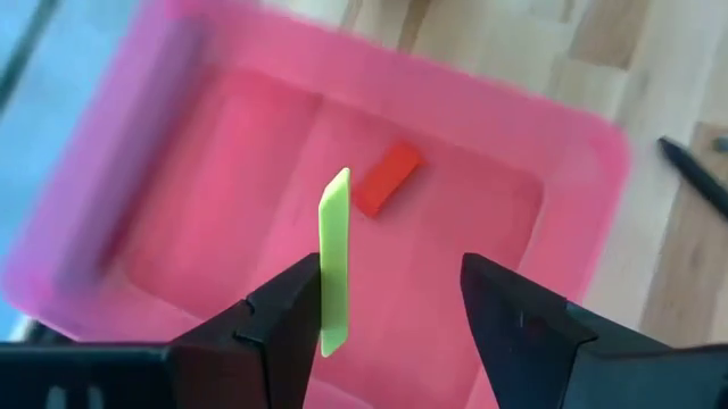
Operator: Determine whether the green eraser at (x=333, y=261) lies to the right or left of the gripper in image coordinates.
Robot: Left.
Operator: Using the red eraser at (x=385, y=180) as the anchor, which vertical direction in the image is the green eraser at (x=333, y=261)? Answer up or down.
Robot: Down.
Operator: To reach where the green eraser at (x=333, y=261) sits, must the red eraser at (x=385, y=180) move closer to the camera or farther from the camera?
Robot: Closer.
